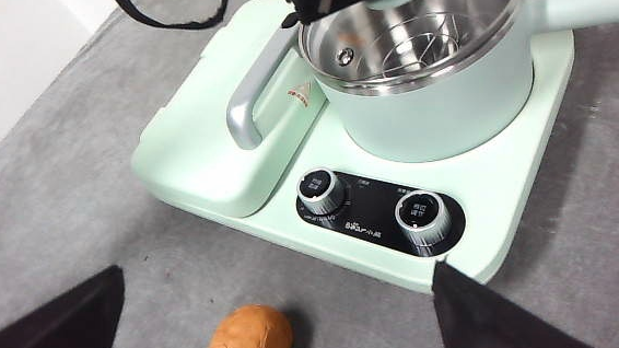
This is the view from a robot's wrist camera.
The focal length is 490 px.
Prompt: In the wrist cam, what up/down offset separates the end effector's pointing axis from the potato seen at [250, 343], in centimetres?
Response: down: 18.3

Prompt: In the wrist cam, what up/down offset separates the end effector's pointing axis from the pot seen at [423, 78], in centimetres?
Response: up: 0.9

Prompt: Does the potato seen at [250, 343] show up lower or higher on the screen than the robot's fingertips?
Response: lower

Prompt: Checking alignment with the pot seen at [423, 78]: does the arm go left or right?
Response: right

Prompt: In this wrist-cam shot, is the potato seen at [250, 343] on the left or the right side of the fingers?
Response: left

